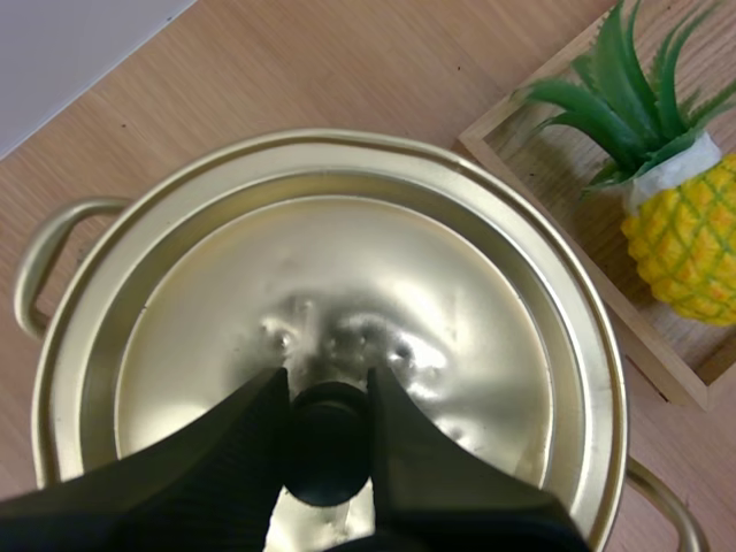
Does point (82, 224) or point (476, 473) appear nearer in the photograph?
point (476, 473)

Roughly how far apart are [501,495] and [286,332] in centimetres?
9.3

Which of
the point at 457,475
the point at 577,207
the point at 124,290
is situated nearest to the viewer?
the point at 457,475

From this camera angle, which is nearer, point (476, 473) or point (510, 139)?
point (476, 473)

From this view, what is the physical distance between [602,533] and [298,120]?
209mm

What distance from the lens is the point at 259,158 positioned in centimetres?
13.2

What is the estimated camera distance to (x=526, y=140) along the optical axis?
0.710ft

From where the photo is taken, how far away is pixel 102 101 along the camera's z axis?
22.7 centimetres

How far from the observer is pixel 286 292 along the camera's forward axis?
0.140 metres

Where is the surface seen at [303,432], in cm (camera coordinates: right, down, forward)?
(-1.8, 4.1, 11.3)

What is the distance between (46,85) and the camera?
0.706 feet

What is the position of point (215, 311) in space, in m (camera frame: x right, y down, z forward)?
(-0.049, 0.013, 0.139)

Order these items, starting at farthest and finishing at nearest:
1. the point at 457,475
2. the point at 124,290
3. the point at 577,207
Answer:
the point at 577,207, the point at 124,290, the point at 457,475

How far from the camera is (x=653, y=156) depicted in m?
0.161

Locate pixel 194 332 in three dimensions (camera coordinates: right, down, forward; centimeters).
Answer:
(-5.6, 2.0, 13.9)

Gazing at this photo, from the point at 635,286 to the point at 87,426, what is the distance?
8.81 inches

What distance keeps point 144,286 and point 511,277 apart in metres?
0.113

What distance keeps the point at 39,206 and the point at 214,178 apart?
0.151m

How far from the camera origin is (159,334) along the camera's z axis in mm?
139

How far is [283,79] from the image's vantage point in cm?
22.8

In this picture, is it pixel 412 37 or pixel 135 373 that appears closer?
pixel 135 373

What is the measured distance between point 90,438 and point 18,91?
178mm

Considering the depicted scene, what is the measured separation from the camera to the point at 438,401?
0.455 feet
